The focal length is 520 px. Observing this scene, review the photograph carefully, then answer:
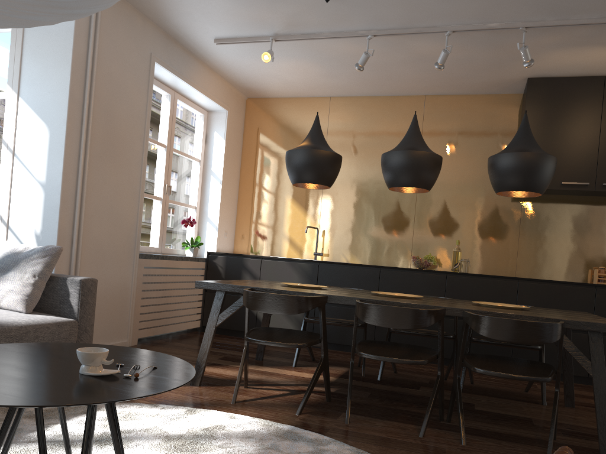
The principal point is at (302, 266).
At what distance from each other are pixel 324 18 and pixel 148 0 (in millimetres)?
1370

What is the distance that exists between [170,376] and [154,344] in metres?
3.26

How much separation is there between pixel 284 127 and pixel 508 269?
299 centimetres

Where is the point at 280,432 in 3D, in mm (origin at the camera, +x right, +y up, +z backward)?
(-113, -821, -2585)

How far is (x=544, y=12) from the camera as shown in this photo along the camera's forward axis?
375 cm

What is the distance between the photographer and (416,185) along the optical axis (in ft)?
11.3

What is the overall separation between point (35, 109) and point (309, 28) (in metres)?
2.21

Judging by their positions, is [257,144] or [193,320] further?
[257,144]

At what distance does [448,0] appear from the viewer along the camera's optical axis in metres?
3.69

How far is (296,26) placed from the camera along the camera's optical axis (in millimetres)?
4302

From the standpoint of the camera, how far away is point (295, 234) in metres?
6.14

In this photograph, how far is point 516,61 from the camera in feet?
15.1

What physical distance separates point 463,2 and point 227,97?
9.71ft

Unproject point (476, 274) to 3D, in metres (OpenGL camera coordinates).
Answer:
(1.61, -0.08, -4.84)

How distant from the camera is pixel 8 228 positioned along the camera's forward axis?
3.81 meters

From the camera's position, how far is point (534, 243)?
534cm

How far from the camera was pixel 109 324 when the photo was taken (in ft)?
14.0

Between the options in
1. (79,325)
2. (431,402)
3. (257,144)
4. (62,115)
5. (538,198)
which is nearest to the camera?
(431,402)

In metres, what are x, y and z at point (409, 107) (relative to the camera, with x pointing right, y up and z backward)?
(1.17, 1.75, -5.76)

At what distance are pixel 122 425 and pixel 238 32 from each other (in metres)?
3.45

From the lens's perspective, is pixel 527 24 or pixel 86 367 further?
pixel 527 24

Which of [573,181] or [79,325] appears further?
[573,181]

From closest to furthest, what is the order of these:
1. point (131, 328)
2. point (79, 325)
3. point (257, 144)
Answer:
point (79, 325) → point (131, 328) → point (257, 144)
